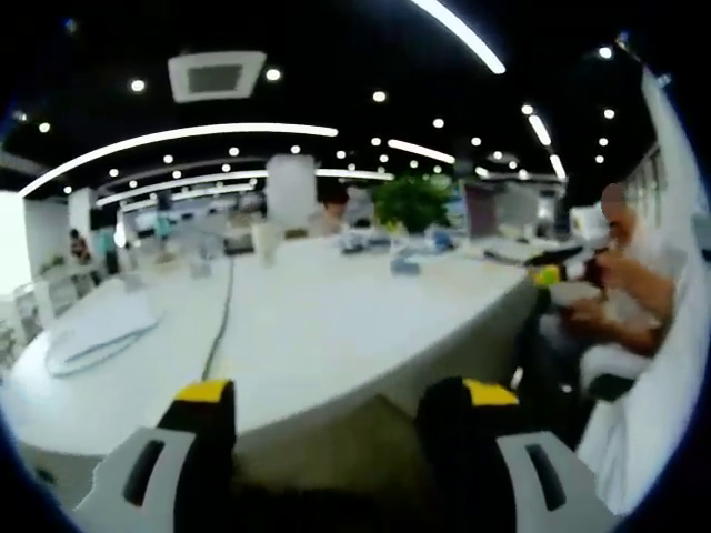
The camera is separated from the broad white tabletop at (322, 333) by 0.30 m.
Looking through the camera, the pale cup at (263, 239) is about 0.70 m away.
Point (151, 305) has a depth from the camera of 0.39 m.
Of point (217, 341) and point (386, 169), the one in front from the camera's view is point (217, 341).
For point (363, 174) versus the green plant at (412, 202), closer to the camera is the green plant at (412, 202).
